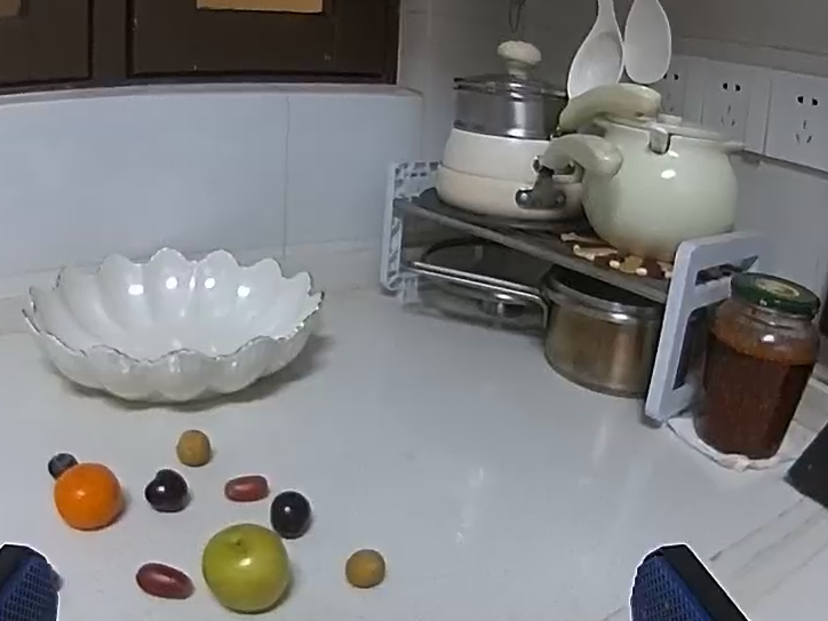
in the frame, does the tiny yellow fruit seen at (363, 566) sit left or right of the scalloped white bowl seen at (172, 329)?
right
Is the green apple wider than a width of 1 inch? Yes or no?
yes
Which direction in the image, down or up, should the scalloped white bowl seen at (172, 329) be moved toward the tiny yellow fruit seen at (363, 566)?
down
Is the tiny yellow fruit seen at (363, 566) farther from or closer to the camera than the scalloped white bowl seen at (172, 329)? State which.
closer
which way does the scalloped white bowl seen at (172, 329) move in the image to get to the green apple, up or down?
down
Using the scalloped white bowl seen at (172, 329) as the baseline, is the green apple closer to the camera or farther from it?
closer
In this wrist photo, which way must the green apple be shifted sideways to sit at the horizontal centre?
right
